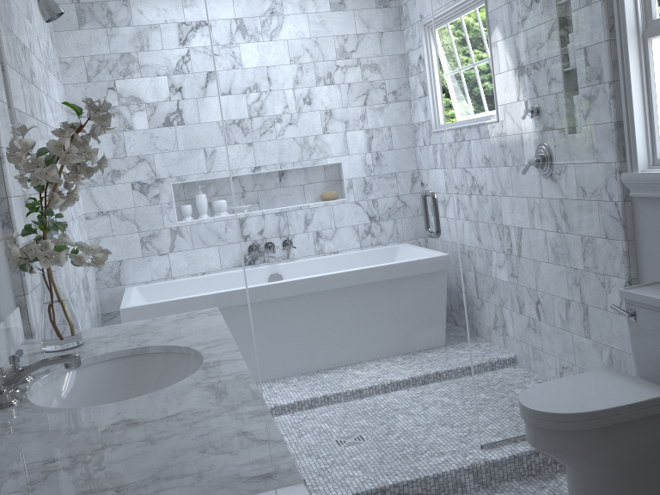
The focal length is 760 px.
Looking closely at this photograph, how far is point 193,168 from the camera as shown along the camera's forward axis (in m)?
6.88

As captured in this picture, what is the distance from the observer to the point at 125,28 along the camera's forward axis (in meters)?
7.34

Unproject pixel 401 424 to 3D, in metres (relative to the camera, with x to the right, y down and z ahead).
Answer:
(0.47, 1.16, 5.02)

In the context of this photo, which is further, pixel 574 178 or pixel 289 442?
pixel 574 178

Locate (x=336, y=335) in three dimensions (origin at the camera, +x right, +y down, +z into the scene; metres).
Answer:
(0.05, 0.67, 5.84)

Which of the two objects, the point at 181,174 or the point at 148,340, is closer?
the point at 148,340

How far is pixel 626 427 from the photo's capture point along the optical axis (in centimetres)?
236

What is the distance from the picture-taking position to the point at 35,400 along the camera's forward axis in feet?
6.30

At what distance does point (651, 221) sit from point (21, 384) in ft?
7.55

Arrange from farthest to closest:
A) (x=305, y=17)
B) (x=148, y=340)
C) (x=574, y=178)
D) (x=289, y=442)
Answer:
(x=305, y=17) > (x=574, y=178) > (x=289, y=442) > (x=148, y=340)

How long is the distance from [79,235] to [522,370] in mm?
3731

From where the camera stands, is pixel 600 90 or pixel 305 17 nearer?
pixel 600 90

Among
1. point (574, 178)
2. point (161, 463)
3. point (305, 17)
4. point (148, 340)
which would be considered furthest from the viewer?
point (305, 17)

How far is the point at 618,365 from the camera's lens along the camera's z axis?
5.46m

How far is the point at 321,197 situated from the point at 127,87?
82.2 inches

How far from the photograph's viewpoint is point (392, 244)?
22.6ft

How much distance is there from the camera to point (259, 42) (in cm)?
732

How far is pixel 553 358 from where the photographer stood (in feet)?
18.7

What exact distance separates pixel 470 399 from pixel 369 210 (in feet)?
7.14

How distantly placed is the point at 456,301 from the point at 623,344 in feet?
5.08

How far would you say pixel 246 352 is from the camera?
578 centimetres

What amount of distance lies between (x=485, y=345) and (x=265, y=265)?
198 cm

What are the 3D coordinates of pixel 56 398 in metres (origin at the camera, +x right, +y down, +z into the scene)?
(-0.70, 0.39, 2.01)
